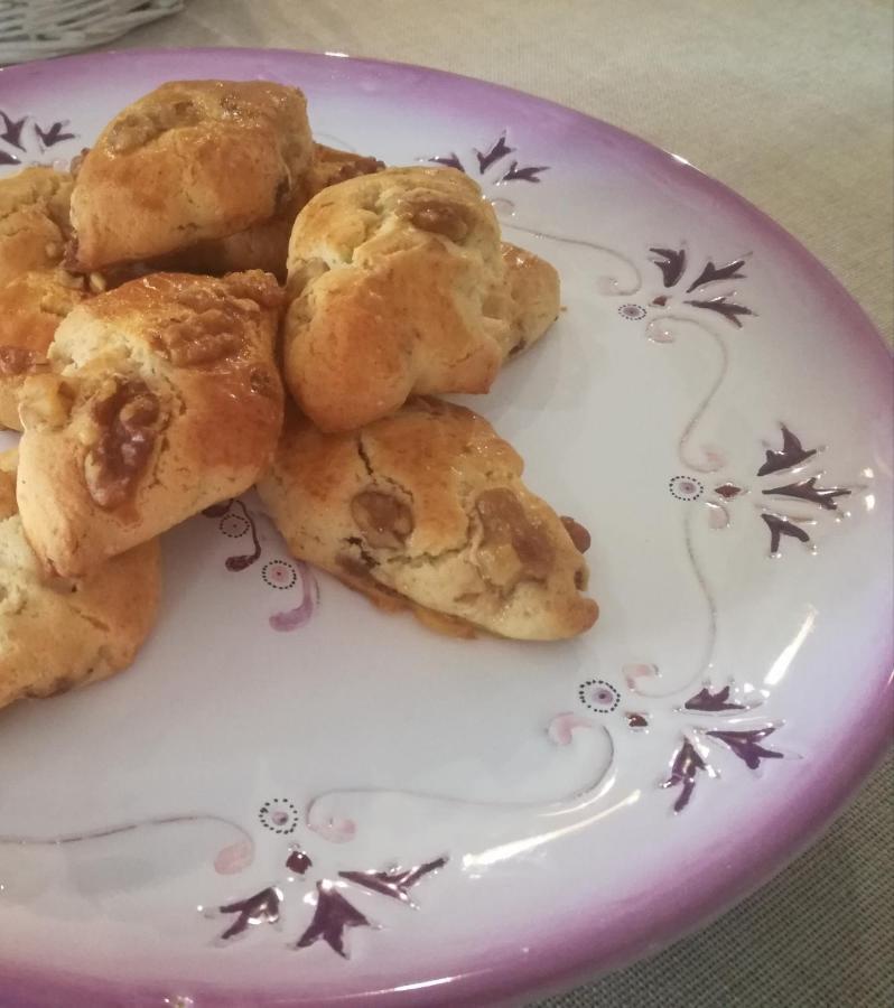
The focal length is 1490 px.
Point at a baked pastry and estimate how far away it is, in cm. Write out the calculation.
Position in the image: (432, 522)
Edges: (278, 451), (597, 609)
Apparent size = √((597 - 278)² + (609 - 451)²) = 356 px
Physical size ≈ 7.8 cm
Depth = focal length · physical size / apparent size = 1490 · 7.8 / 356 = 32.6 cm
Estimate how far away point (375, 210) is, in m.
0.34
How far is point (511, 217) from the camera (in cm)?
43.1
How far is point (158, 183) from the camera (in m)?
0.34
